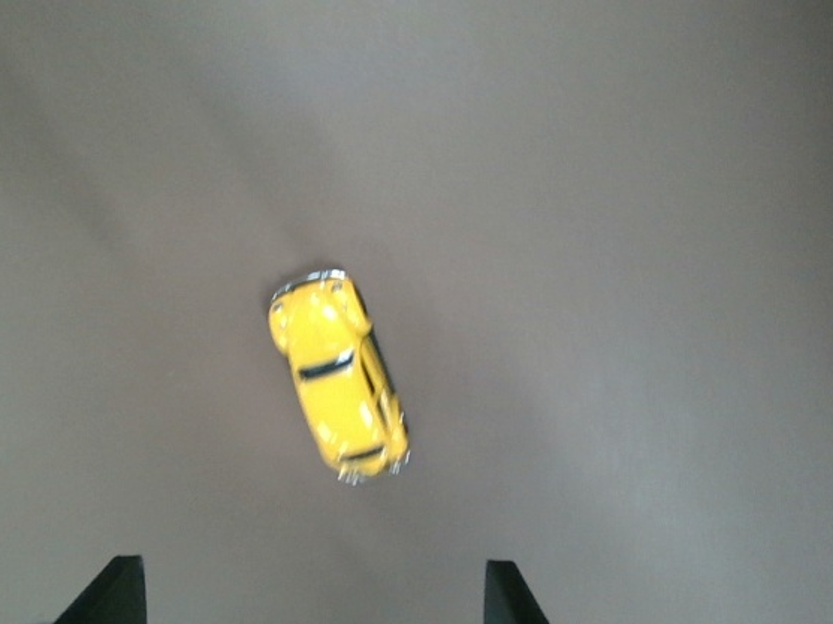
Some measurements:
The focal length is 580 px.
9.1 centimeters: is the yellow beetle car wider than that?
no
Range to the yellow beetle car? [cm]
around 27.7 centimeters
